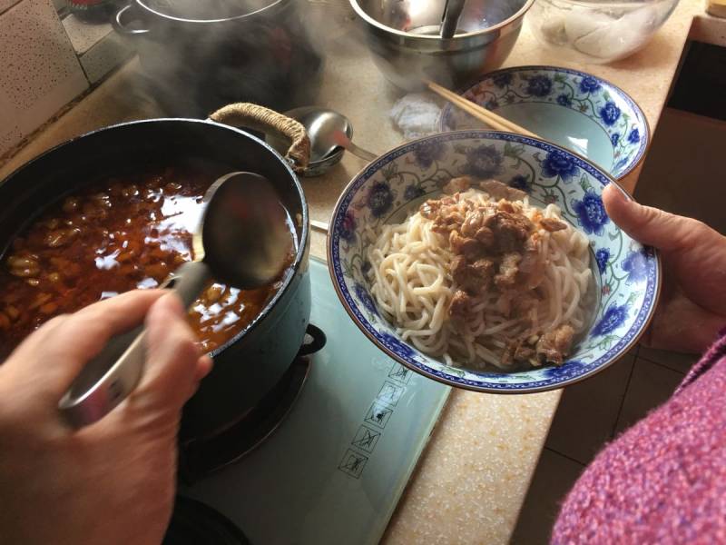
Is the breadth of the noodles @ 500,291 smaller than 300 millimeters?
Yes.
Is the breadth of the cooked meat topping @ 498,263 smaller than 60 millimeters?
No.
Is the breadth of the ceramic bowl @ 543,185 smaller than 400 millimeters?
Yes.
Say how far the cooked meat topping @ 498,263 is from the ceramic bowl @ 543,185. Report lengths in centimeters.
Roughly 8.6 centimeters.
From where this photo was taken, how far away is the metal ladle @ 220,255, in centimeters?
Roughly 43.1 centimeters.
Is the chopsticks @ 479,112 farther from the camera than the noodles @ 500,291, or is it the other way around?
The chopsticks.
